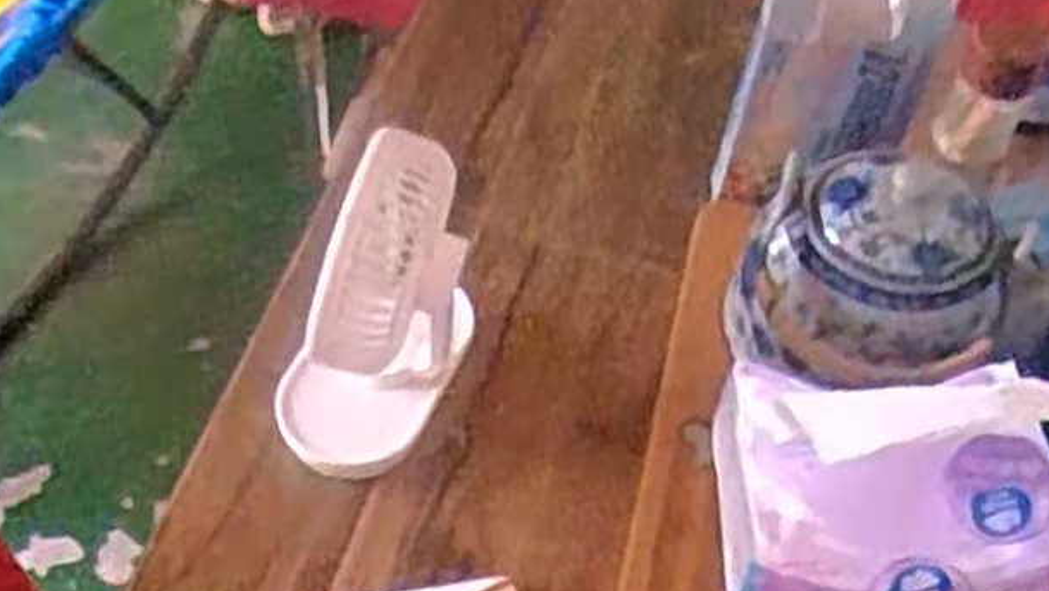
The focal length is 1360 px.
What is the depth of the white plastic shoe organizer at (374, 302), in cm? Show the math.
Endpoints: (443, 146), (326, 476)
Real size ≈ 18.2 cm
Size in pixels = √((443 − 326)² + (476 − 146)²) = 350 px
Distance = focal length × real size ÷ size in pixels = 1360 × 18.2 ÷ 350 = 70.7 cm
